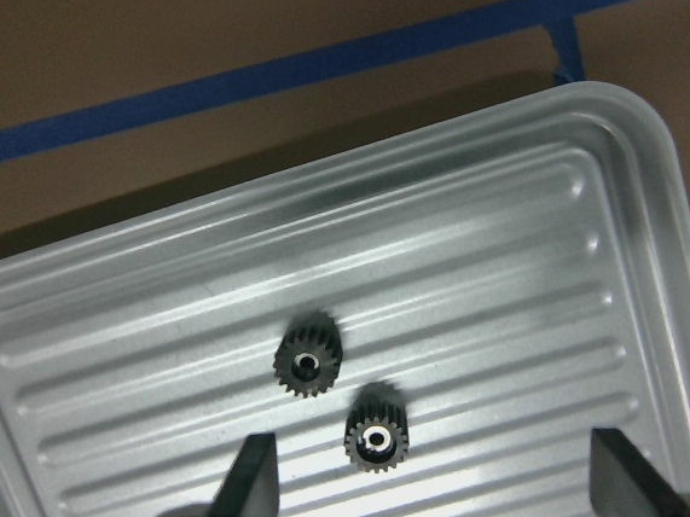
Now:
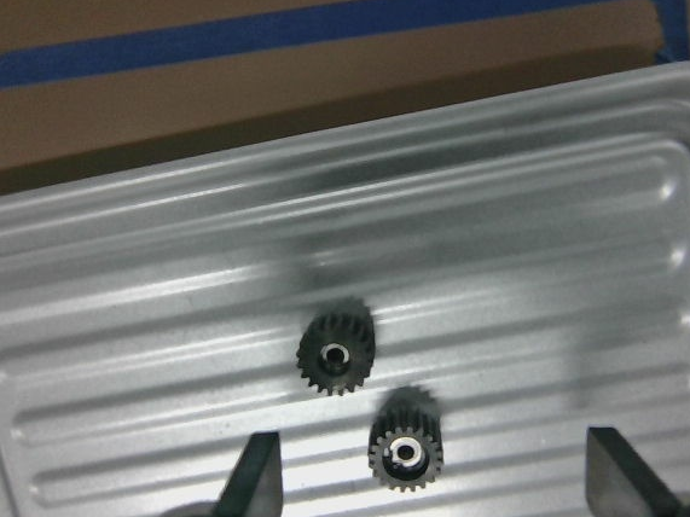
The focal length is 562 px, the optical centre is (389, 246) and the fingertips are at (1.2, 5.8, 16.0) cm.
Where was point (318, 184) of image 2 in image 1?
[278, 217]
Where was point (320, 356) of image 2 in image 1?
[294, 365]
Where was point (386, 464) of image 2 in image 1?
[360, 451]
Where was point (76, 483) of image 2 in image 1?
[98, 495]
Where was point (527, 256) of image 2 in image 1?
[463, 260]
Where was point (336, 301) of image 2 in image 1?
[305, 315]
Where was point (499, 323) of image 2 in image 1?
[446, 319]
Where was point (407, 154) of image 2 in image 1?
[351, 183]
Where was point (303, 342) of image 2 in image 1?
[278, 354]
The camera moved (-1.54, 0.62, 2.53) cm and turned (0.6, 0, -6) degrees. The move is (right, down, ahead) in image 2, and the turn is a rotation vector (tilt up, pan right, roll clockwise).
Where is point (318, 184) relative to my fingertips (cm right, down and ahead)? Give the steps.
Same point in image 1: (278, 217)
Lens distortion: small
With the camera's turn undone = (278, 217) rotated by (-0.6, 0, 6) degrees = (281, 211)
Parallax in x = 281 - 318 = -37 px
Pixels from centre = 281 - 389 = -108 px
Depth = (focal length · move right - pixels from centre · move ahead) / parallax = (562 · (-1.54) - (-108) · 2.53) / (-37) = (-865.48 - (-273.24)) / (-37) = -592.24 / (-37) = 16.0 cm
Right of the camera = (x - centre x) · depth / focal length = (318 - 389) · 16.0 / 562 = -2.0 cm
Down from the camera = (y - centre y) · depth / focal length = (184 - 246) · 16.0 / 562 = -1.8 cm
From the fingertips = (right, down, depth) - fingertips = (-2.0, -1.8, 16.0) - (1.2, 5.8, 16.0) = (-3.2, -7.6, 0.0) cm
Between the fingers? no
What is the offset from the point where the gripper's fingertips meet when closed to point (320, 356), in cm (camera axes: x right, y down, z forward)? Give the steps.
Same point in image 1: (294, 365)
Lens distortion: small
With the camera's turn undone = (294, 365) rotated by (-0.6, 0, 6) degrees = (282, 361)
Parallax in x = 282 - 320 = -38 px
Pixels from centre = 282 - 389 = -107 px
Depth = (focal length · move right - pixels from centre · move ahead) / parallax = (562 · (-1.54) - (-107) · 2.53) / (-38) = (-865.48 - (-270.71)) / (-38) = -594.77 / (-38) = 15.7 cm
Right of the camera = (x - centre x) · depth / focal length = (320 - 389) · 15.7 / 562 = -1.9 cm
Down from the camera = (y - centre y) · depth / focal length = (356 - 246) · 15.7 / 562 = 3.1 cm
From the fingertips = (right, down, depth) - fingertips = (-1.9, 3.1, 15.7) - (1.2, 5.8, 16.0) = (-3.1, -2.7, -0.3) cm
Between the fingers? no
